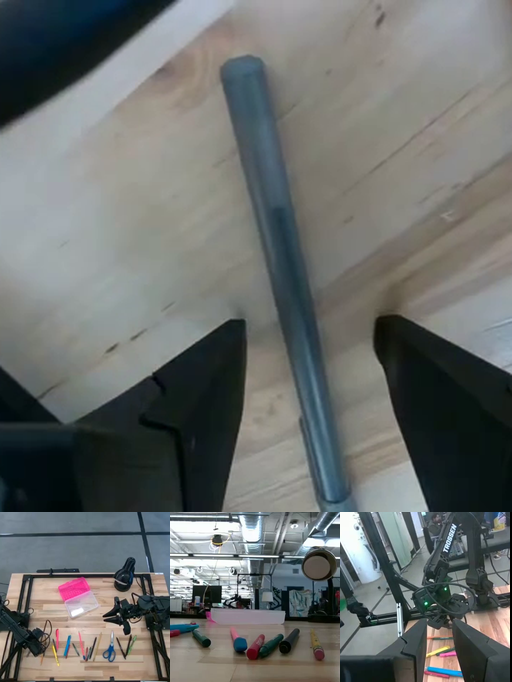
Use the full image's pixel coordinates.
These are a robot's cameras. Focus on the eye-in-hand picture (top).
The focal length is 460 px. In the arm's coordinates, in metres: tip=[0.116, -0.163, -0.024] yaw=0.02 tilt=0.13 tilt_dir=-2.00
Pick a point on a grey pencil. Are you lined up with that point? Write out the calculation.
Grey pencil: at (276, 256)
Going straight down, the gripper lands at: (320, 341)
Error right in the image ≈ -0.009 m
Error up in the image ≈ 0.025 m
Image right, in the arm's axes = (cos(yaw), sin(yaw)) = (cos(0.02), sin(0.02)) = (1.000, 0.020)
Image up, in the arm's axes = (-sin(yaw), cos(yaw)) = (-0.020, 1.000)
Move = error right × image right + error up × image up = -0.009 × (1.000, 0.020) + 0.025 × (-0.020, 1.000) = (-0.009, 0.025) m
New position = tip + move = (0.116, -0.163) + (-0.009, 0.025) = (0.107, -0.138) m
Distance to move = √((-0.009)² + 0.025²) = 0.027 m
Lined up (within 0.02 m)? 0.027 ≥ 0.02, so no
